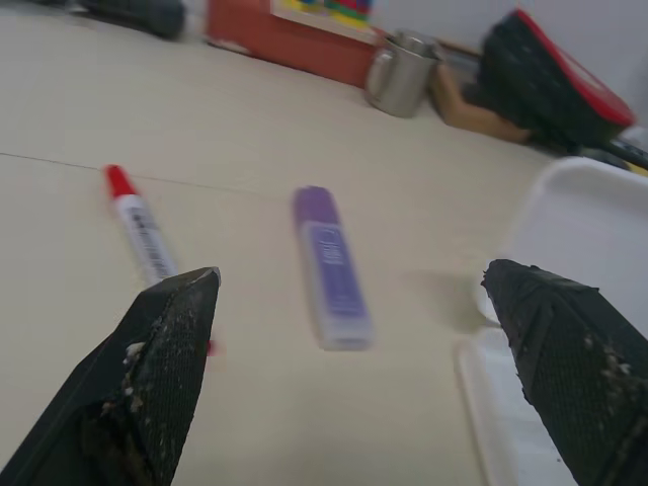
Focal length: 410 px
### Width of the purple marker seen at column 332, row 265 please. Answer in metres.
0.027 m.

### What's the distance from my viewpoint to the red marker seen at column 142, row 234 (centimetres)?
20.3 cm.

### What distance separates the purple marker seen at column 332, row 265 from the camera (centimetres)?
21.6 cm.

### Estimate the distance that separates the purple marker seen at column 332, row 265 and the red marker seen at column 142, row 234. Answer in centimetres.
9.9 cm.

